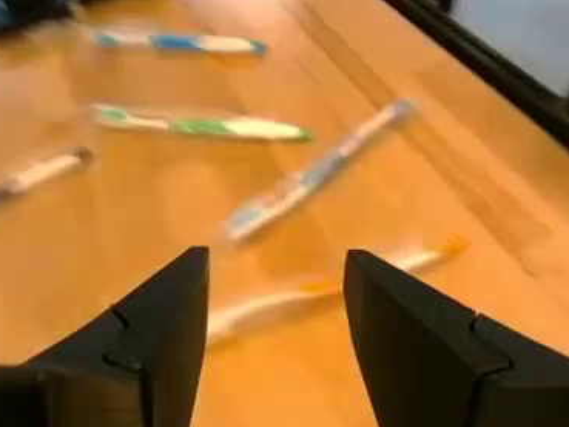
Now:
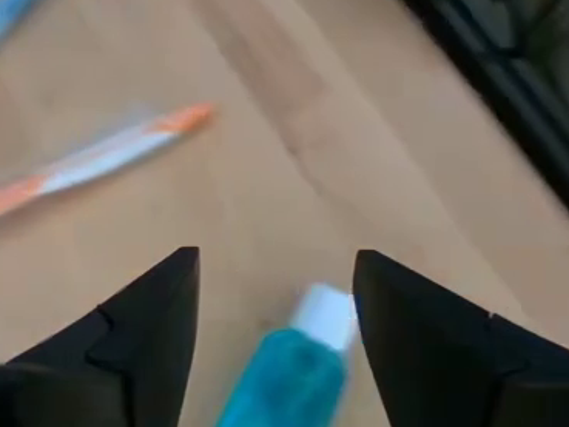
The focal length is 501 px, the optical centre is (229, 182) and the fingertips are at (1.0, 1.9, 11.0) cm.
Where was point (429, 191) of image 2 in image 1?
out of view
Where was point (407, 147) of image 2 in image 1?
out of view
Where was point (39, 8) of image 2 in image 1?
[336, 177]
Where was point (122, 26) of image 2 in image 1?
[393, 189]
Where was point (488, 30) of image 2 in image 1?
out of view
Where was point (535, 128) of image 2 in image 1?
out of view
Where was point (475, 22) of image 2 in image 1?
out of view
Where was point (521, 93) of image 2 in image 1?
out of view
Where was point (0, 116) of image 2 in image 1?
[315, 237]
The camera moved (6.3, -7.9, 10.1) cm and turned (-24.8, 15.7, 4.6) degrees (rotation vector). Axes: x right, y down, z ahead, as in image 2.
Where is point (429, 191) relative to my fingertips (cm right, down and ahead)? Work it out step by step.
Match in image 1: out of view, so can't triangulate
Depth ≈ 22.0 cm
Right of the camera = (x - centre x) * depth / focal length = (429 - 229) * 22.0 / 501 = 8.8 cm
Down from the camera = (y - centre y) * depth / focal length = (191 - 182) * 22.0 / 501 = 0.4 cm
Offset = (right, down, depth) - fingertips = (8.8, 0.4, 22.0) - (1.0, 1.9, 11.0) = (7.8, -1.5, 11.0) cm
Between the fingers? no
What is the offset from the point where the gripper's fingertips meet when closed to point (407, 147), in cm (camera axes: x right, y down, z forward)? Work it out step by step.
Match in image 1: out of view, so can't triangulate
Depth ≈ 22.5 cm
Right of the camera = (x - centre x) * depth / focal length = (407 - 229) * 22.5 / 501 = 8.0 cm
Down from the camera = (y - centre y) * depth / focal length = (147 - 182) * 22.5 / 501 = -1.6 cm
Offset = (right, down, depth) - fingertips = (8.0, -1.6, 22.5) - (1.0, 1.9, 11.0) = (7.0, -3.5, 11.5) cm
Between the fingers? no
